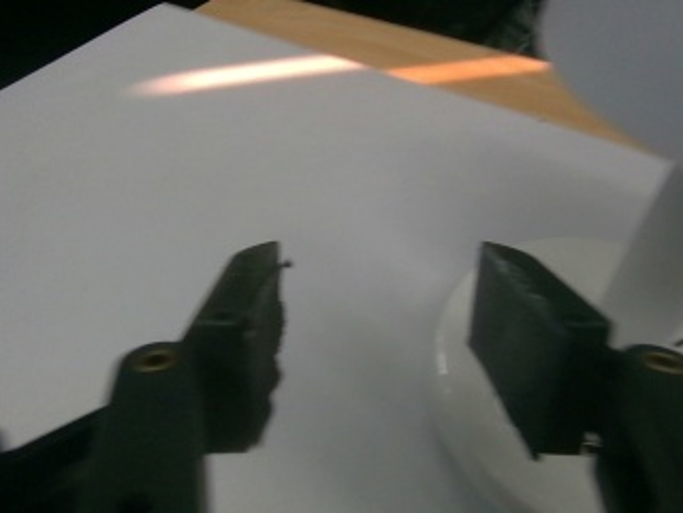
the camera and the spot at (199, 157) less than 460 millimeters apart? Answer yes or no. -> Yes
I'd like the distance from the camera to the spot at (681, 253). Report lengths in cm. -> 10.5 centimeters
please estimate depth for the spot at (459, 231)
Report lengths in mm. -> 240 millimeters
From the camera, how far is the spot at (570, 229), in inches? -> 9.2 inches
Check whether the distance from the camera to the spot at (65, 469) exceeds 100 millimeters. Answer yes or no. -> No
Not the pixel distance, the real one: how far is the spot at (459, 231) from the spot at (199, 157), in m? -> 0.173 meters
